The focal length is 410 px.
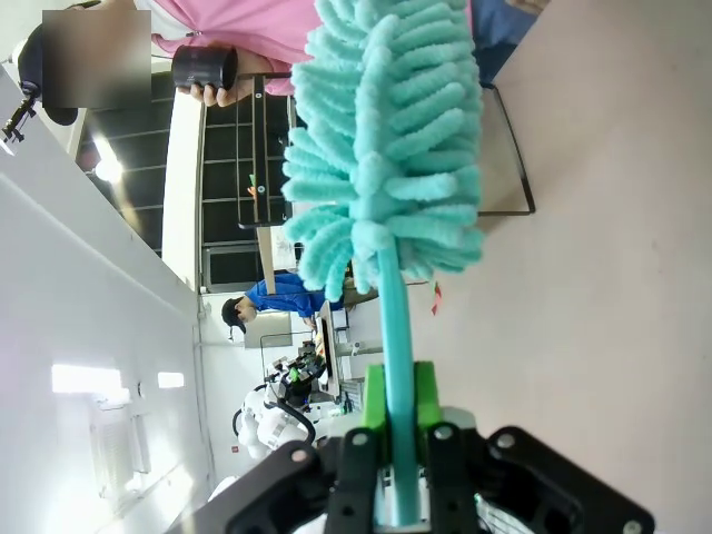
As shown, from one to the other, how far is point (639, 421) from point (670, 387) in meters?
0.055

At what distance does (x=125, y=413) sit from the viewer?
9.645 feet

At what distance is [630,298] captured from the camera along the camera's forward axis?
328mm

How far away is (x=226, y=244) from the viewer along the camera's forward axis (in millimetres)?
6220

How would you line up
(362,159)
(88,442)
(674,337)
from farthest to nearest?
(88,442) > (674,337) > (362,159)

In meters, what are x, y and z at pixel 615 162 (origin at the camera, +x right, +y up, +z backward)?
(0.265, 0.113, -0.327)

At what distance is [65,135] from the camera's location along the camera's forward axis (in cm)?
430.5

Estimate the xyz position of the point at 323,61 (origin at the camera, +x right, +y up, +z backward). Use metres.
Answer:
(-0.009, 0.081, -0.137)

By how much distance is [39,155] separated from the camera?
188.6 cm

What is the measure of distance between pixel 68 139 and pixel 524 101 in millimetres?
5887

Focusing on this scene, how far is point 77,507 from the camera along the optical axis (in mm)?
1826

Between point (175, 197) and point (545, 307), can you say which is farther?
point (175, 197)

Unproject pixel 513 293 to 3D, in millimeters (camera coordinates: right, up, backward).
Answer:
(234, -22, -538)

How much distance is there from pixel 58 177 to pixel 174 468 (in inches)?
127.27

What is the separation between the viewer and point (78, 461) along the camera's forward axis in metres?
2.028

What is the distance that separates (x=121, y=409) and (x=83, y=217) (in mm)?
1594

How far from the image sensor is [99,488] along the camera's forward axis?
2.188 m

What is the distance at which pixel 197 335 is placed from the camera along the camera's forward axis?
5.825m

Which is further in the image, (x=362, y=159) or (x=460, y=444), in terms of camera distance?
(x=362, y=159)

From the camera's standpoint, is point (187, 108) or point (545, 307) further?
point (187, 108)

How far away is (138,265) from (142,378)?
1135 mm

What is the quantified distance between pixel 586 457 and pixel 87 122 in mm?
6872

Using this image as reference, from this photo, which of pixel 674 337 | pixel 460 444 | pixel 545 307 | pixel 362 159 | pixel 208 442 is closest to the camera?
pixel 460 444
